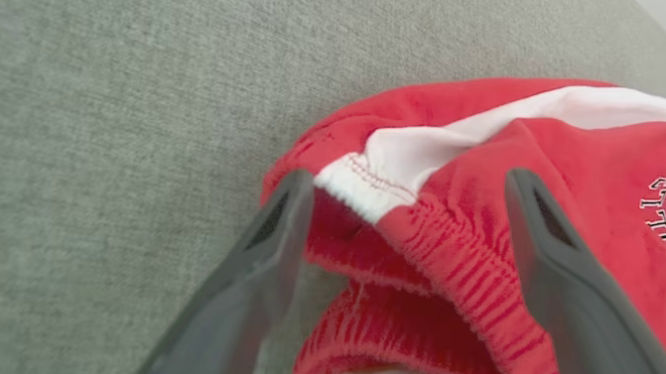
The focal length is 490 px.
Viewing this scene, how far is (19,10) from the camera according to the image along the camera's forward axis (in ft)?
0.36

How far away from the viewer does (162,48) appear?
0.13 metres

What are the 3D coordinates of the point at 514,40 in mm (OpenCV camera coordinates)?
(90, -73, 227)

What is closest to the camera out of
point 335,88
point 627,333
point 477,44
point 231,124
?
point 627,333

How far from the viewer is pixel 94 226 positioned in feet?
0.37

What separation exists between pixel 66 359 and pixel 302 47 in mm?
99

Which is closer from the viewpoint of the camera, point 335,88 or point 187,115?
point 187,115

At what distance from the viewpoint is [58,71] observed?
113 millimetres

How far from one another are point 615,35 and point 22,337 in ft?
1.25

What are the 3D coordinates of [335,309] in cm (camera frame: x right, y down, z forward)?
(0.1, 3.2, 13.2)

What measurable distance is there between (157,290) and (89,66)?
2.12 inches

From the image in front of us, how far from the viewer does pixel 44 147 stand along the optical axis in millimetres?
110

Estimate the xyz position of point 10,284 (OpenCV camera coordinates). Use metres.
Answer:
(-0.063, 0.019, 0.105)

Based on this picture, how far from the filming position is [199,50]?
0.13 meters

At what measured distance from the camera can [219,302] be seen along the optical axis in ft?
0.25

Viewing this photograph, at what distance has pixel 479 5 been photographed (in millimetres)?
213

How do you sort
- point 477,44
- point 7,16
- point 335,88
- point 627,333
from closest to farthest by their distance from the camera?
point 627,333 < point 7,16 < point 335,88 < point 477,44

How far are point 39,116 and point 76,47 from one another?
0.02m

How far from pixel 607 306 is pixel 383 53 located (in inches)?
4.88

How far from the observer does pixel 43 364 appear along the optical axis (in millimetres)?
108

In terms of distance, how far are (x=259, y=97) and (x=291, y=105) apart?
10 millimetres

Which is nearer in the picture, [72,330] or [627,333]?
[627,333]

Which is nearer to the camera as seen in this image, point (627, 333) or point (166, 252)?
point (627, 333)
